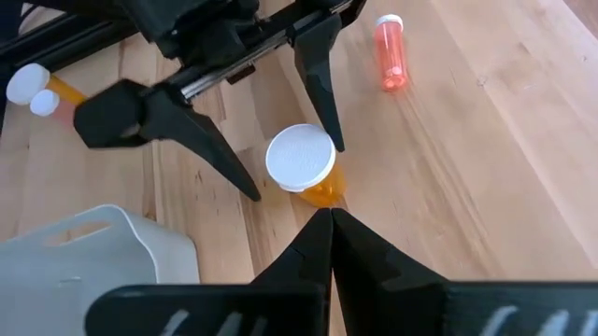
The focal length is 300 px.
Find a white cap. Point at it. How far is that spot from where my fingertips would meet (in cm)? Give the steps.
Where the fingertips would meet: at (335, 218), depth ≈ 10.9 cm
White cap: at (302, 152), depth ≈ 18.4 cm
Forward = object depth - fingertip depth = 18.4 - 10.9 = 7.5 cm
Right of the fingertips ≈ -1.3 cm
Down from the fingertips ≈ -2.7 cm
Total distance = √(forward² + right² + down²) = √(7.5² + (-1.3)² + (-2.7)²) = 8.1 cm
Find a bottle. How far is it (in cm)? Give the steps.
Location: (389, 23)
Edge pixels: (378, 53), (404, 51)
Size in pixels = √((404 - 378)² + (53 - 51)²) = 26 px
Physical size ≈ 2.2 cm
Depth = focal length × physical size / size in pixels = 300 × 2.2 / 26 = 25.4 cm
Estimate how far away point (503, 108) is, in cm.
23.3
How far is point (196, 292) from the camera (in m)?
0.03
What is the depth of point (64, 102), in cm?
30.6
